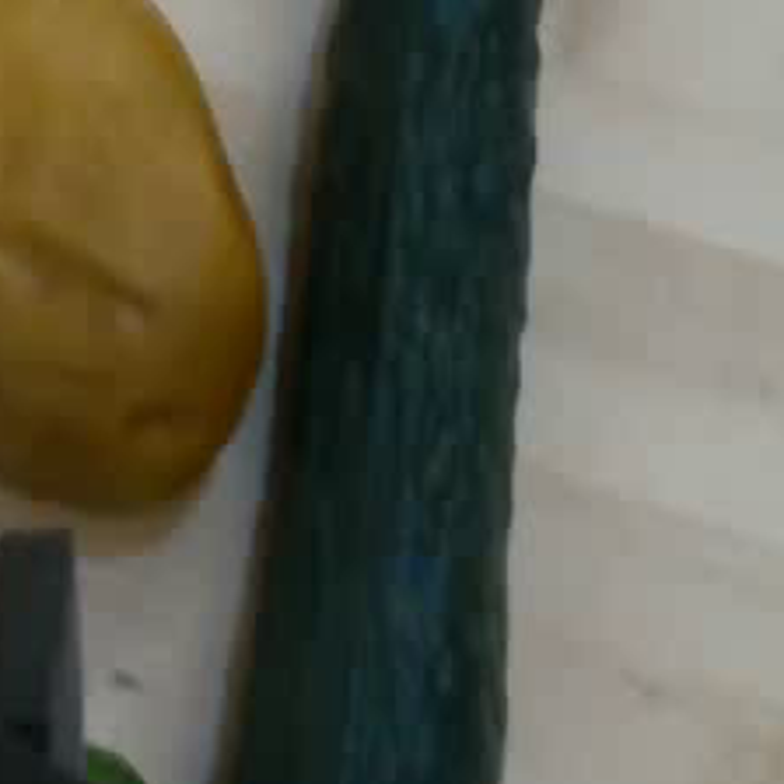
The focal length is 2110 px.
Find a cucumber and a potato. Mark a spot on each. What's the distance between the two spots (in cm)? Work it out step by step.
Cucumber: at (365, 764), depth ≈ 29.3 cm
Potato: at (68, 229), depth ≈ 31.3 cm
Gap in the image plane ≈ 8.5 cm
Depth gap = 31.3 - 29.3 = 2.0 cm
Total distance = √(gap in the image plane² + depth gap²) = √(8.5² + 2.0²) = 8.7 cm
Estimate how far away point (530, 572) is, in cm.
33.9
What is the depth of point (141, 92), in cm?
32.1
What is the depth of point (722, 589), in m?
0.336
